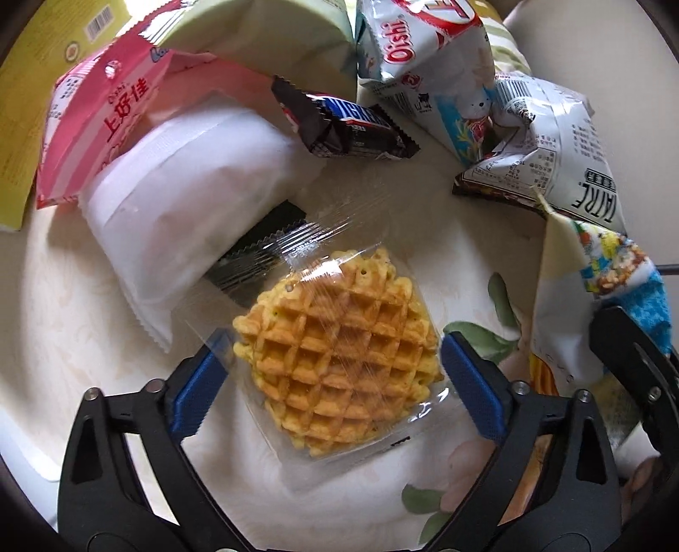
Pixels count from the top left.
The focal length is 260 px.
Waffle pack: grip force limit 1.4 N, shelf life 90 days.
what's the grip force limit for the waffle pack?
The grip force limit for the waffle pack is 1.4 N.

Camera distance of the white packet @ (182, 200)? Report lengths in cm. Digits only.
9.9

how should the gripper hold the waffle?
Lightly by the edges, it may crumble

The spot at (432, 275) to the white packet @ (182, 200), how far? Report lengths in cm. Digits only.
11.7

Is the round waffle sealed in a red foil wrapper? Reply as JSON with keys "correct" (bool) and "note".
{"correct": false, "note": "The waffle's wrapper is clear plastic, not red foil."}

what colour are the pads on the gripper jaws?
dark blue

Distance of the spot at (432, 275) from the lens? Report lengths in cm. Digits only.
11.2

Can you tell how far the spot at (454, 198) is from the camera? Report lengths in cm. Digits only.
12.1

